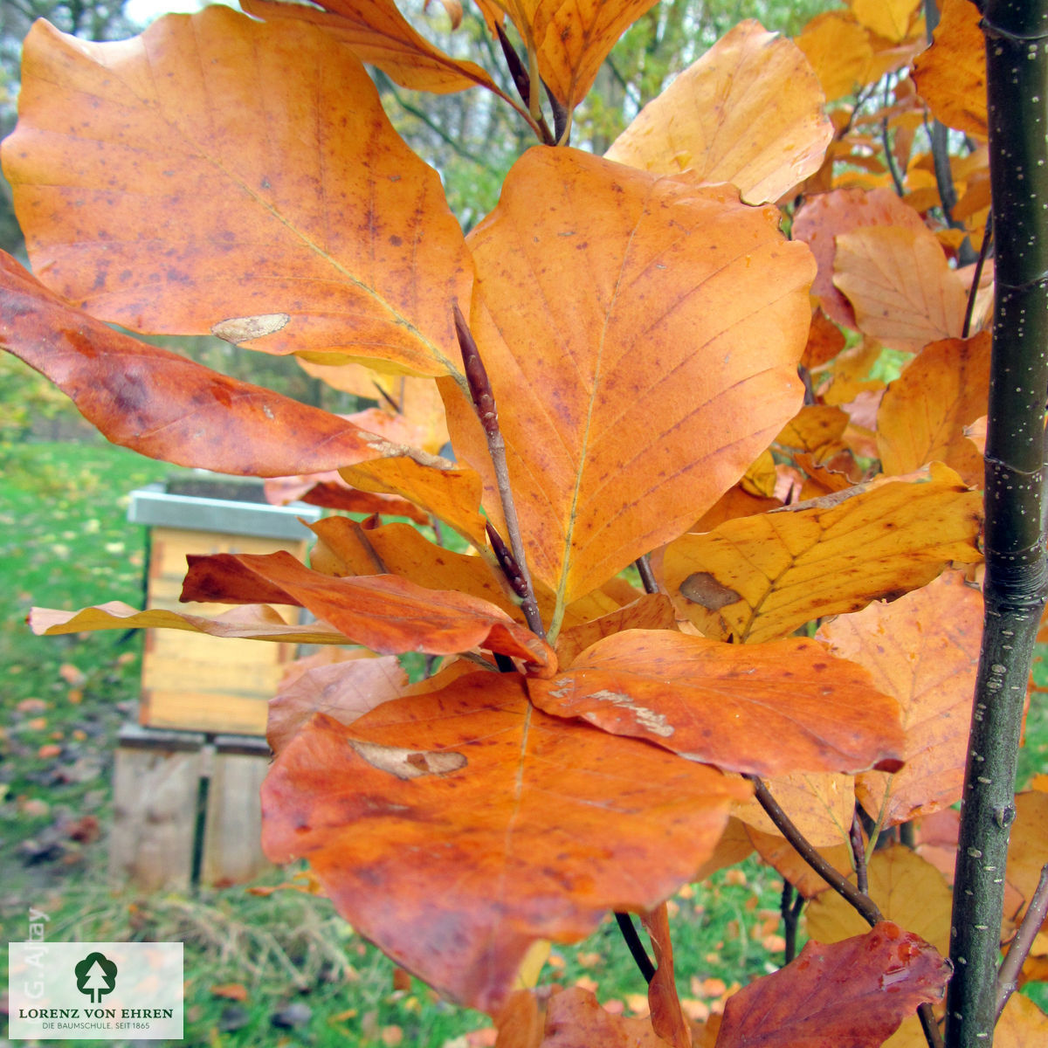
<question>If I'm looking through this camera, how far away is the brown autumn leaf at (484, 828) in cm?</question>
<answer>18.4 cm.</answer>
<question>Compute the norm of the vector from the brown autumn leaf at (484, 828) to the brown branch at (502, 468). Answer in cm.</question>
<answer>approx 6.5 cm</answer>
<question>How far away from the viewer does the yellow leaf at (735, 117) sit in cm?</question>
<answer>Maybe 23.4 cm.</answer>
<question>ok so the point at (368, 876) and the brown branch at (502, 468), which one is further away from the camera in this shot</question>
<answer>The brown branch at (502, 468) is the farther one.</answer>
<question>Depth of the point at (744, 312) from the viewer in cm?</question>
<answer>Estimated at 21.1 cm.</answer>
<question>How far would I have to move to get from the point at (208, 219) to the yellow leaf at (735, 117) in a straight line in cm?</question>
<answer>I'd say 10.8 cm.</answer>
